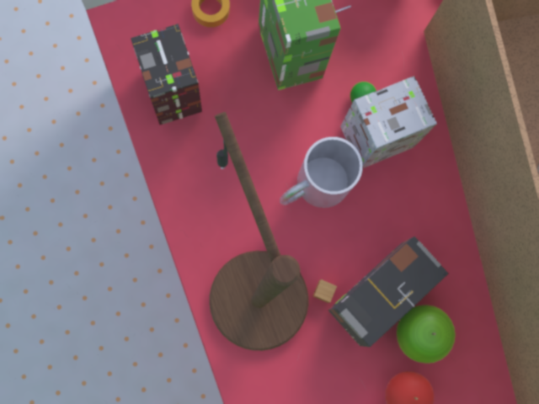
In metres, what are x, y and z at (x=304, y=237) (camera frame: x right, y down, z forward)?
(0.046, 0.047, 0.996)

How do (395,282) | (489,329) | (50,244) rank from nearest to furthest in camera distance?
(395,282) < (489,329) < (50,244)

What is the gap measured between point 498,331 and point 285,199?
0.333 metres

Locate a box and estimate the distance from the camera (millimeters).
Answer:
[388,292], 913 millimeters

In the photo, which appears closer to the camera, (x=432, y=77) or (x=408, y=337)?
(x=408, y=337)

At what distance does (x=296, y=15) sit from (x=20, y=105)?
40.08 inches

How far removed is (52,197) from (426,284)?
3.301 ft

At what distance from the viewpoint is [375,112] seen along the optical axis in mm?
905

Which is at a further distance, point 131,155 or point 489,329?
point 131,155

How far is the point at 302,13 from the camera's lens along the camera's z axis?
2.832ft

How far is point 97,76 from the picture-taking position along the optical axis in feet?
5.622

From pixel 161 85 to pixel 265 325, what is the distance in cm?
32.7

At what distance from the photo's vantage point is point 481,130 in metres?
0.913

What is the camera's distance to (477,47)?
87.7 cm

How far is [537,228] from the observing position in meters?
0.809

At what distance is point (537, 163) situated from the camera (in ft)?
3.366

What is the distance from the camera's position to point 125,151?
1688 mm

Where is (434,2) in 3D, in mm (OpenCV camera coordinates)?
(231, -280, 1062)
